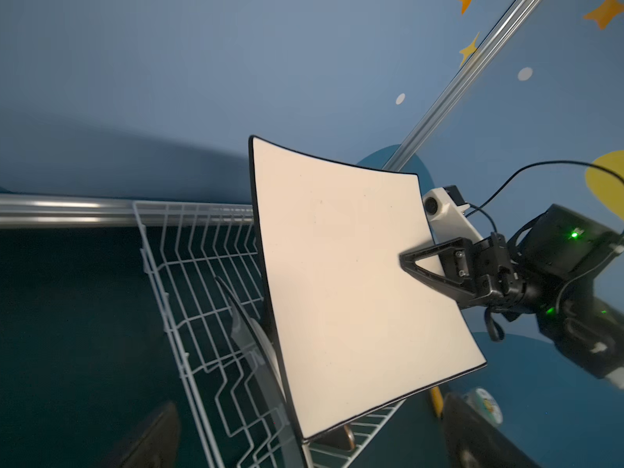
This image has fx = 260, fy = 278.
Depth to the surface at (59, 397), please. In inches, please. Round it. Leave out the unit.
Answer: 11
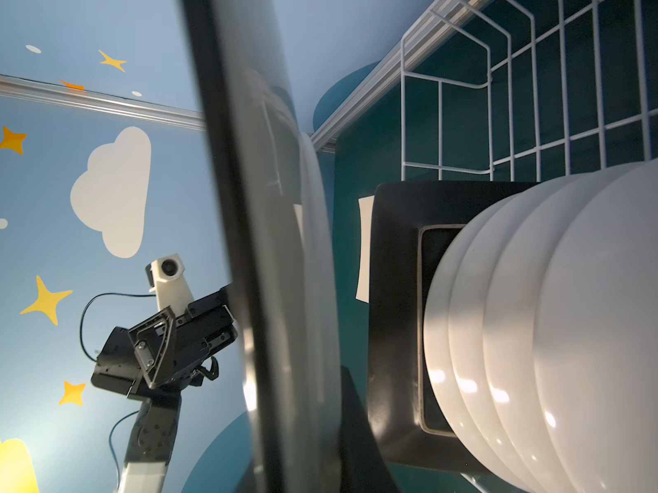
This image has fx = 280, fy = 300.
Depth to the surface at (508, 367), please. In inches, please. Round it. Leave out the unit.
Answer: 6
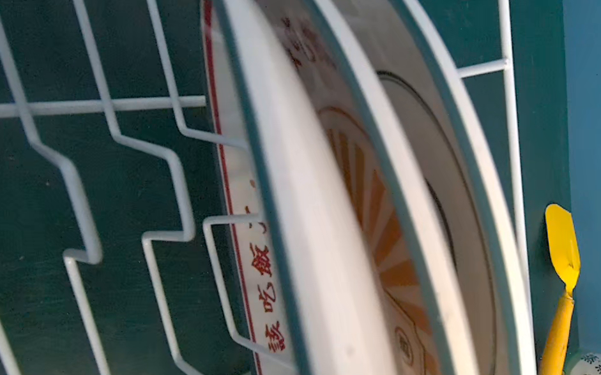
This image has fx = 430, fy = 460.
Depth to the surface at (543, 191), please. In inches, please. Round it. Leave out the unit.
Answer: 17
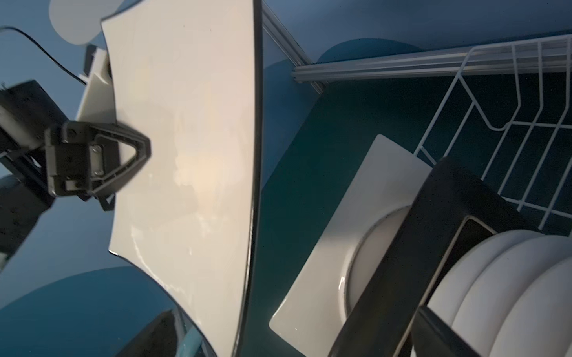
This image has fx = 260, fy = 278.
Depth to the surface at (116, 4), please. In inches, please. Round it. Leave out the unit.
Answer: 22
